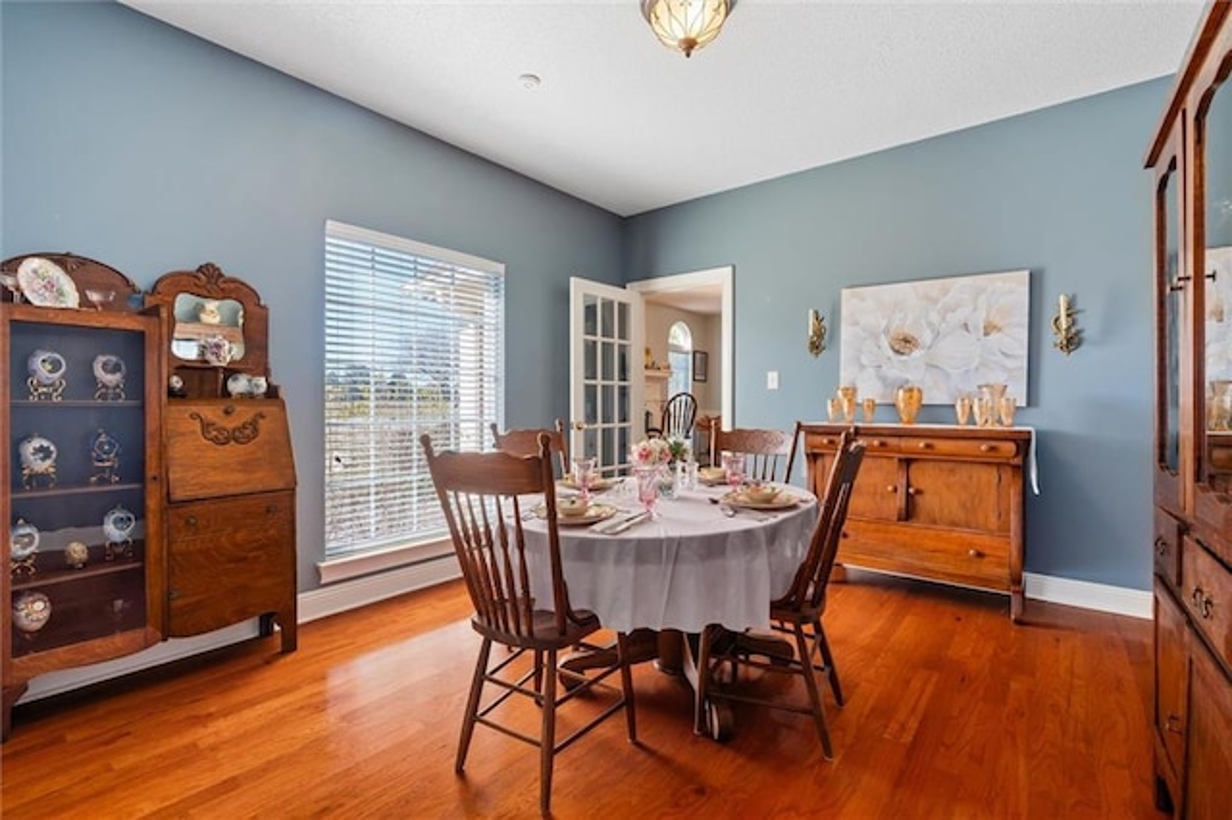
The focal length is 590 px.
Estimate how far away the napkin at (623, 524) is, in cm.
170.6
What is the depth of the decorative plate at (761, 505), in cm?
194.7
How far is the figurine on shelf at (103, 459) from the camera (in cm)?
227.0
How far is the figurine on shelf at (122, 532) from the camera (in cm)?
226.8
